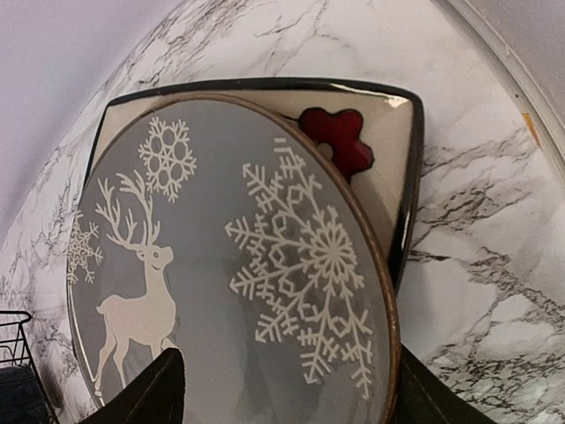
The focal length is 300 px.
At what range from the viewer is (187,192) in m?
0.135

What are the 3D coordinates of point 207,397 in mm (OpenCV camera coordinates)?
(-31, 85, 119)

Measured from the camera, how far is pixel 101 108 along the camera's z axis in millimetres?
238

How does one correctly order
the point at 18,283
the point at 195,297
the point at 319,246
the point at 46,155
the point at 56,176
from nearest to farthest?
the point at 319,246 < the point at 195,297 < the point at 56,176 < the point at 46,155 < the point at 18,283

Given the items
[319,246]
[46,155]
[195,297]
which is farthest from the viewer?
[46,155]

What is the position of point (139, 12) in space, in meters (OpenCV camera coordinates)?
(-0.121, -0.176, 0.214)

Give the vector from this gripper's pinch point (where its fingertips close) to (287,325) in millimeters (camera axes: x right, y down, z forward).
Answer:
(3, -10, 11)

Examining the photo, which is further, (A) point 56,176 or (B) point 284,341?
(A) point 56,176

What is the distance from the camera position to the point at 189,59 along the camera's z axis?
18.6 centimetres

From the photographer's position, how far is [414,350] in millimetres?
108

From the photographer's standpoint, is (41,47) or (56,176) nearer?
(41,47)

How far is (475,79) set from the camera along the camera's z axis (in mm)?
104

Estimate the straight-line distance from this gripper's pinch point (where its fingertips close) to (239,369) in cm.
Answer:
2.9

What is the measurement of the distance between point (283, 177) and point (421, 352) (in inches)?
3.56

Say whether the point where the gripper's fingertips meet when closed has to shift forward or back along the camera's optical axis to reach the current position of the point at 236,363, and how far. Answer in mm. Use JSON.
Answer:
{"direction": "forward", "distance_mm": 21}

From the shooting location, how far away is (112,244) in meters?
0.165

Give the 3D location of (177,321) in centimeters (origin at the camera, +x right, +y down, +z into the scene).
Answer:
(-4.7, 5.4, 13.5)

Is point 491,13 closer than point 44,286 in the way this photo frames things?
Yes

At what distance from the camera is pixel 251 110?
11.3 cm

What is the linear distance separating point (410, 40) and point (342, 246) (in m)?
0.104

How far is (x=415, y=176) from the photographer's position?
0.098 metres

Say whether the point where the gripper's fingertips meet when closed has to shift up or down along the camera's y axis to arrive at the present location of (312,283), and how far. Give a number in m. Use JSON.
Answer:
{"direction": "up", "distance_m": 0.027}

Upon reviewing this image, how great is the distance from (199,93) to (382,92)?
8.2cm

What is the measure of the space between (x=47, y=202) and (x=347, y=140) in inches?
13.44

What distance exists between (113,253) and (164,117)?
8.6 centimetres

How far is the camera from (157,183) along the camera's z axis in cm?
14.6

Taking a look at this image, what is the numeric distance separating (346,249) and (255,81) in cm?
8.4
